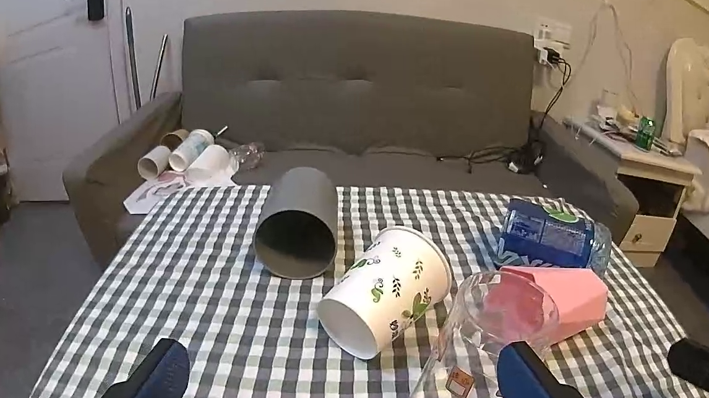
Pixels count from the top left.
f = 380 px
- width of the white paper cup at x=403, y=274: 0.06 m
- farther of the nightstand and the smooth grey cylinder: The nightstand
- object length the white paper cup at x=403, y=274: 0.10 m
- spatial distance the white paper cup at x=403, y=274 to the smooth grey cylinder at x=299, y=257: 0.13 m
